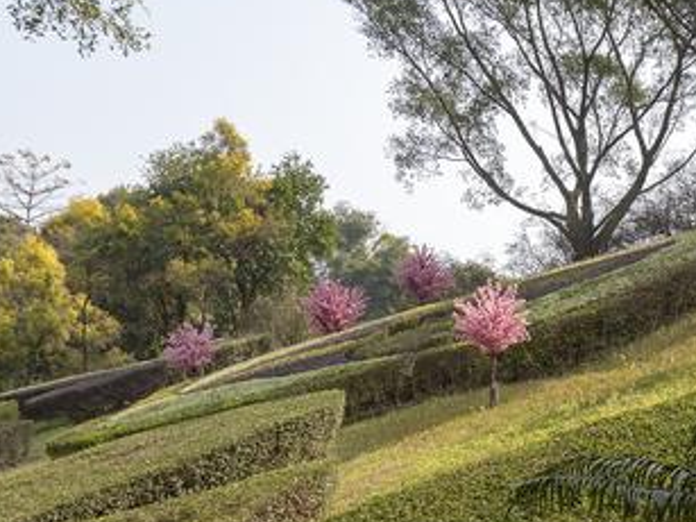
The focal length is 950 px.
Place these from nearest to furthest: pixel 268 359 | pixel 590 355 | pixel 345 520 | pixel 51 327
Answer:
pixel 345 520
pixel 590 355
pixel 268 359
pixel 51 327

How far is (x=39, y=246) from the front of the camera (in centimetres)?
2697

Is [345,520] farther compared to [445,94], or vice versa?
[445,94]

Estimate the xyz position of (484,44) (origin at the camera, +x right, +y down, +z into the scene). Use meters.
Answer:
(3.91, -6.22, 26.76)

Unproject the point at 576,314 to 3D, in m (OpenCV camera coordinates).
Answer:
(3.09, 0.71, 12.72)

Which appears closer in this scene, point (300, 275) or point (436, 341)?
point (436, 341)

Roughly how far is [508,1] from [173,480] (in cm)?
2071

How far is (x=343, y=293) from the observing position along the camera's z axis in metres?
24.6

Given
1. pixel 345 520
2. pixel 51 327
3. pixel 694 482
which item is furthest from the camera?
pixel 51 327

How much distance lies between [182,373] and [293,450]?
45.7 feet

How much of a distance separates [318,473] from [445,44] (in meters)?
21.7

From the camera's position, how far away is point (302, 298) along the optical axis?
28820 millimetres

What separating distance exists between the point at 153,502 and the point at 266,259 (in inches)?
829

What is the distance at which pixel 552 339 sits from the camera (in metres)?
12.7

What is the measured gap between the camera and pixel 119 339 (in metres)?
31.6

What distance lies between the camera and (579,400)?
9792mm

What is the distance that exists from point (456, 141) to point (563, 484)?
25075 millimetres

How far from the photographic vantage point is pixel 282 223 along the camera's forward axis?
28.2 m

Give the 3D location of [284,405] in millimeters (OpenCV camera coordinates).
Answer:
(-673, 1530, 10281)

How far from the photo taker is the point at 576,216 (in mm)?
26530

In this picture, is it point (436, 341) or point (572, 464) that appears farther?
point (436, 341)

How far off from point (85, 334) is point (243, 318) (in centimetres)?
464

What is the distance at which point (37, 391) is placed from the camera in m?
21.4
